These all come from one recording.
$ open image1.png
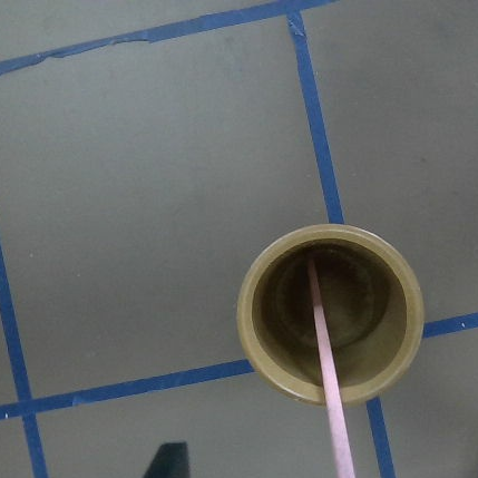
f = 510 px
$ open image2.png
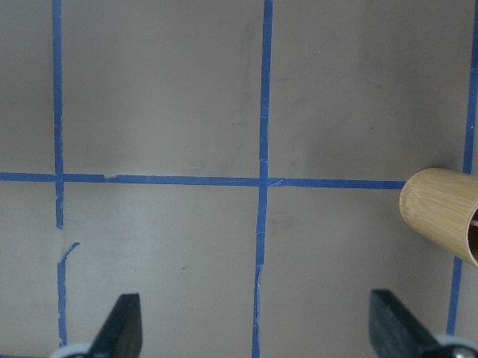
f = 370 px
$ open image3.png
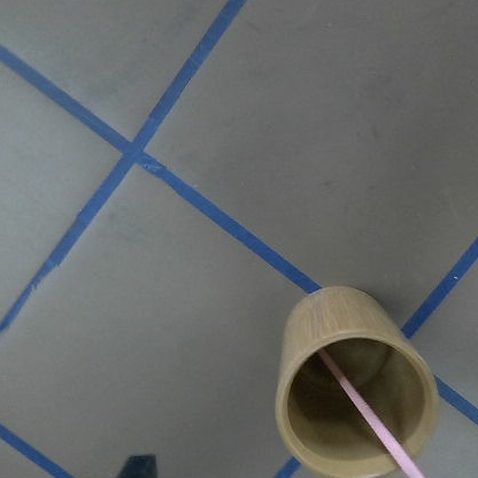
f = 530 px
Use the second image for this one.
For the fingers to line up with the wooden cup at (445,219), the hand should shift 7 inches to the right.
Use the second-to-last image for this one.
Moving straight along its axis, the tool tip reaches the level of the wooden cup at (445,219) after 7 inches.
